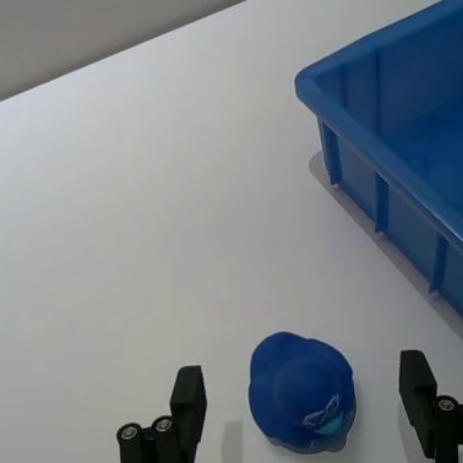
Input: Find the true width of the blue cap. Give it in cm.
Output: 4.4 cm
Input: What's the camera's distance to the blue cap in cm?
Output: The depth is 18.2 cm.
